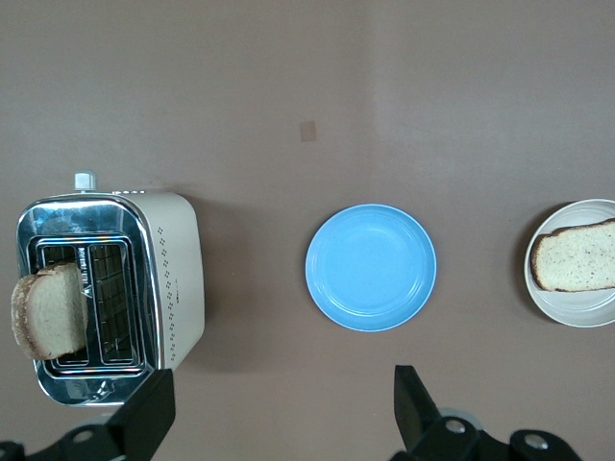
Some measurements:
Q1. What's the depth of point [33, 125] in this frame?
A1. 56.9 centimeters

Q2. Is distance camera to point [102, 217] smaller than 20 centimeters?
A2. nope

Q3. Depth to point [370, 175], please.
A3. 56.8 centimeters

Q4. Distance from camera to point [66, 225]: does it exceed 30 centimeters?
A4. yep

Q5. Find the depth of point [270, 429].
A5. 62.6 centimeters

